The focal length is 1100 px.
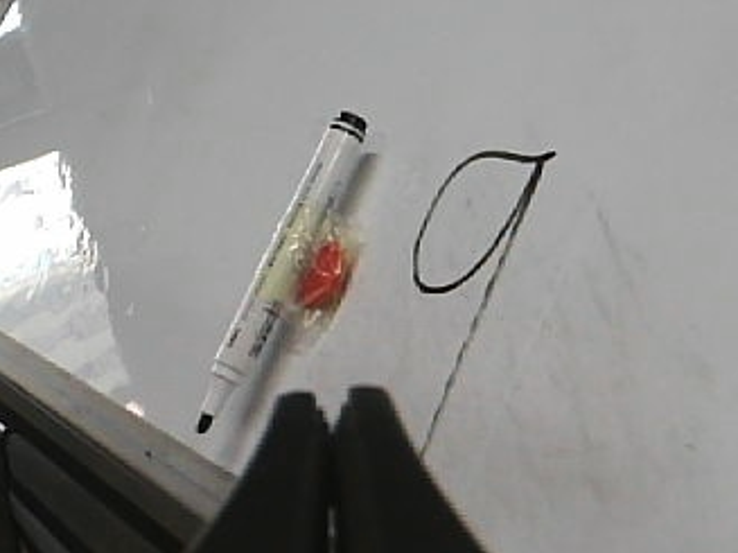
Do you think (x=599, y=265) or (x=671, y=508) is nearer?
(x=671, y=508)

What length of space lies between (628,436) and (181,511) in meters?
0.200

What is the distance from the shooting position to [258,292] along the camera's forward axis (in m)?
0.436

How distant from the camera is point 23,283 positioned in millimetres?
663

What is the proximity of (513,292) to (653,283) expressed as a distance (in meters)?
0.053

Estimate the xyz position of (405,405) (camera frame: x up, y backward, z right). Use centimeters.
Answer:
(-4.4, -38.6, 1.2)

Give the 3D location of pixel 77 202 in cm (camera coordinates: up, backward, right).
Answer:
(4.5, -66.1, -17.6)

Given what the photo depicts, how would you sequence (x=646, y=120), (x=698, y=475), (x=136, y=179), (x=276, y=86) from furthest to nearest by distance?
(x=136, y=179), (x=276, y=86), (x=646, y=120), (x=698, y=475)

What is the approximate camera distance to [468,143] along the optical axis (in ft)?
1.387

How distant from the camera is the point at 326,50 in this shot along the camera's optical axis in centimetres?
52.9

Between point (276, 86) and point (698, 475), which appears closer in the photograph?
point (698, 475)

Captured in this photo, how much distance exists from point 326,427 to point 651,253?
253 mm

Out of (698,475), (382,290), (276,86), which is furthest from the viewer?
(276,86)

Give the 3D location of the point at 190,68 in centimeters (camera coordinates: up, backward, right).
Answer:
(12.0, -62.8, -10.3)

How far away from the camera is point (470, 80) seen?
43.9 centimetres

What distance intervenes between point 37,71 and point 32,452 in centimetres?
31.0

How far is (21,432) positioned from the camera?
2.154 feet

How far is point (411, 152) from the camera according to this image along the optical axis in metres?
0.445

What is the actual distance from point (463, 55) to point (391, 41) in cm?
5.4

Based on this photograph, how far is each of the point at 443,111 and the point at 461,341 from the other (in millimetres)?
108

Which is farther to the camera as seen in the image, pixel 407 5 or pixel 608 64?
pixel 407 5

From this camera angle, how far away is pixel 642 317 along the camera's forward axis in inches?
13.08

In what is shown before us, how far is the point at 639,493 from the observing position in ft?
1.009
